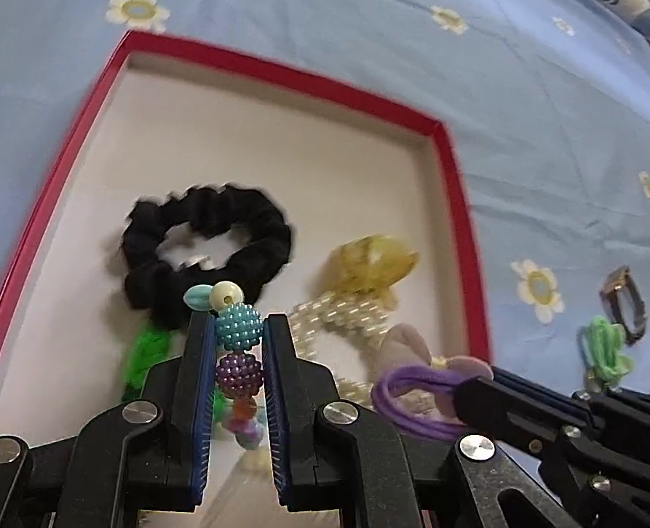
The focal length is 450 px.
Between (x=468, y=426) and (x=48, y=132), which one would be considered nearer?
(x=468, y=426)

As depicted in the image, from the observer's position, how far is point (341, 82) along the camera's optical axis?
0.868ft

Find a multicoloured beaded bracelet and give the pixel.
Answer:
(237, 328)

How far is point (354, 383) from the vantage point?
202 mm

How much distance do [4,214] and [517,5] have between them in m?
0.67

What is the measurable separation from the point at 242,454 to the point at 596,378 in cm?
25.0

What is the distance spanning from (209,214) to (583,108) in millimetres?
486

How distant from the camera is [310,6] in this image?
334 mm

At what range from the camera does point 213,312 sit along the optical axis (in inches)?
5.21

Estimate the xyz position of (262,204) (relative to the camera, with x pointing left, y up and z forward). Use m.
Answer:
(0.029, 0.028, 0.204)

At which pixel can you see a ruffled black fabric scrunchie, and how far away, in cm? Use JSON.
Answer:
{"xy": [206, 236], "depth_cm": 19.7}

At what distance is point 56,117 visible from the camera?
0.20 metres

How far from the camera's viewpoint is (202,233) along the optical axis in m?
0.20

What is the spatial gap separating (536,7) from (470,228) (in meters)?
0.56

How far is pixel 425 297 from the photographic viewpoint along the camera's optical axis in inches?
9.60

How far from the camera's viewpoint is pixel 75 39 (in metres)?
0.23

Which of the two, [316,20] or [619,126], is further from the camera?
[619,126]

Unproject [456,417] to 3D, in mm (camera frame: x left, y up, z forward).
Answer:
(-51, -58, 158)

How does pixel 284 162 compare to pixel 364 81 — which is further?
pixel 364 81
